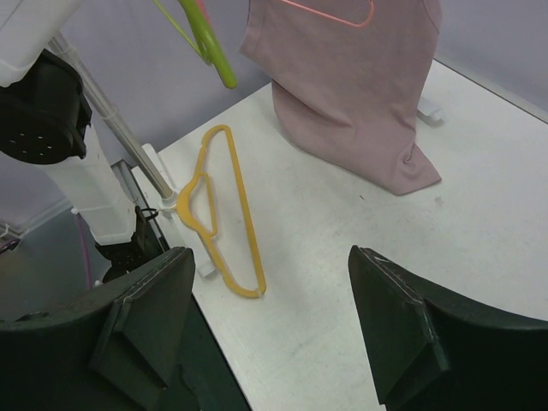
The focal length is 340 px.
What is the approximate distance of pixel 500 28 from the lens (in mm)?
634

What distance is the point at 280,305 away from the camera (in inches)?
21.61

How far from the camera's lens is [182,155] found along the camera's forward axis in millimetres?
763

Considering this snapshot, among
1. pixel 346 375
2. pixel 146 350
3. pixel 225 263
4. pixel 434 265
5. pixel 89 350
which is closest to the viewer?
pixel 89 350

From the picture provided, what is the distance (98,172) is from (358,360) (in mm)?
434

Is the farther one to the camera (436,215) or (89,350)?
(436,215)

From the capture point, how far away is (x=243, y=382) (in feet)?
1.65

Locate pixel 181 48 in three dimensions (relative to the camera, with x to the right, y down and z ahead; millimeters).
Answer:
(-185, -320, 687)

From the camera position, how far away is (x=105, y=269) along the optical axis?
0.66m

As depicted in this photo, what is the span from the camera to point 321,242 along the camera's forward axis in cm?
58.9

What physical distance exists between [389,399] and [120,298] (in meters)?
0.08

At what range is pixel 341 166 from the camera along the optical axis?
2.162ft

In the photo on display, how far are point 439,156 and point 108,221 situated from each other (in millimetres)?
576

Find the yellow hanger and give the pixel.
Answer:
(246, 214)

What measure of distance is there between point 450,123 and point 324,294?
1.380 ft

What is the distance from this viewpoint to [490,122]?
2.095 feet

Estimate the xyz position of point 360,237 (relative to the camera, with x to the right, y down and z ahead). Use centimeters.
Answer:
(15.2, 5.7, 57.8)

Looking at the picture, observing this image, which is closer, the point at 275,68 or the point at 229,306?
the point at 229,306
